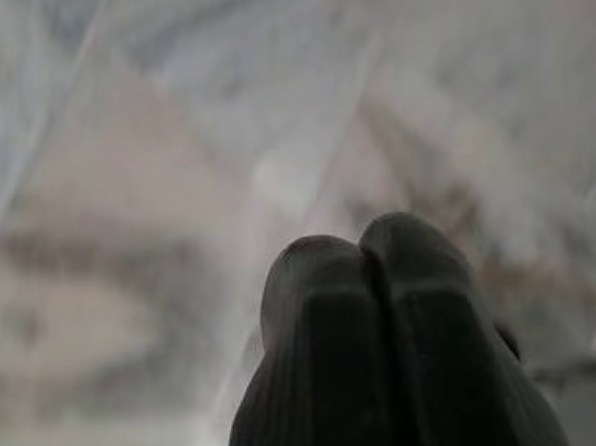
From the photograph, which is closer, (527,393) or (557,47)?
(527,393)

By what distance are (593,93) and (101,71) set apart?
0.519 m

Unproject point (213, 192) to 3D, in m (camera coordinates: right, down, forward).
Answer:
(-0.088, -0.032, 0.672)

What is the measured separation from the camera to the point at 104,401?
0.663 metres

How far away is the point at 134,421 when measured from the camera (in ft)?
2.152

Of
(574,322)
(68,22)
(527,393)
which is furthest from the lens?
(68,22)

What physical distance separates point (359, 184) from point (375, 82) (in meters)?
0.109

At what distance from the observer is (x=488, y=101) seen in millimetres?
647

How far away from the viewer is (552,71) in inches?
25.28

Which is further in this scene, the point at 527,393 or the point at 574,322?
the point at 574,322

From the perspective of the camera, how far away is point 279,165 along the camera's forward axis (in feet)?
2.186

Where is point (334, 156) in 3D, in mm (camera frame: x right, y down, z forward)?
(38, -69, 660)

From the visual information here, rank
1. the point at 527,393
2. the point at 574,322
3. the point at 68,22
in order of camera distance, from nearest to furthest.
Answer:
1. the point at 527,393
2. the point at 574,322
3. the point at 68,22

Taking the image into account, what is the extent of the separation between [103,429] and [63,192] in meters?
0.252

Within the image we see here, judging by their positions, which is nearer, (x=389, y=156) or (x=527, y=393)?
(x=527, y=393)

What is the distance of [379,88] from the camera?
663mm

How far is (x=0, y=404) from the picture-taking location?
0.682 meters

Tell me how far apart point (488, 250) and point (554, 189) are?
9.0cm

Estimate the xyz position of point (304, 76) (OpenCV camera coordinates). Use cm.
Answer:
(0.7, -15.5, 67.5)

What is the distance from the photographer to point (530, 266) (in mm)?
624

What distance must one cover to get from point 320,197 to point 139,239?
19.5cm

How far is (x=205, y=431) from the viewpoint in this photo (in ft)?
2.116

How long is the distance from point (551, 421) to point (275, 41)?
659 millimetres
